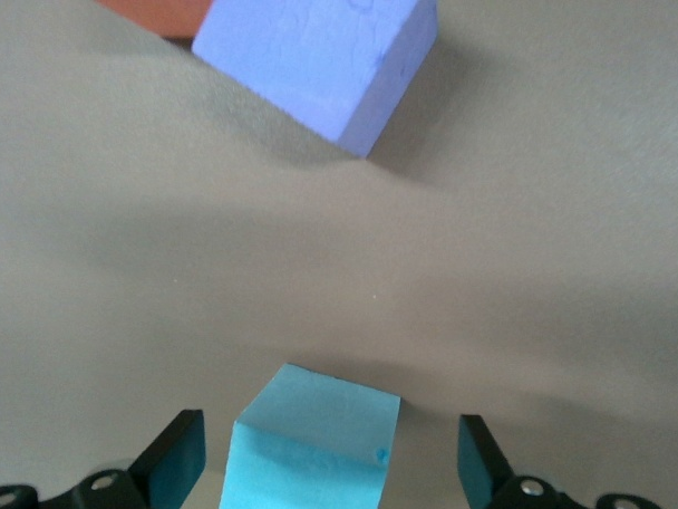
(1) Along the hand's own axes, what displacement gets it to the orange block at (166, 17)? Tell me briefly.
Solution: Go 6.7 centimeters left, 16.3 centimeters up and 2.2 centimeters forward.
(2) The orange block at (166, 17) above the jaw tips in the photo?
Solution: Yes.
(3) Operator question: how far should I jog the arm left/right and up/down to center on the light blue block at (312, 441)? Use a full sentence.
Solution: The gripper is lined up with the light blue block at (312, 441) once it moves 0.8 centimeters left and 0.3 centimeters down.
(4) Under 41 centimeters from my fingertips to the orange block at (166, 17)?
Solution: Yes.
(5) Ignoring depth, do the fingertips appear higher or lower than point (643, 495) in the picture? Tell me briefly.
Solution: The fingertips are higher in the picture.
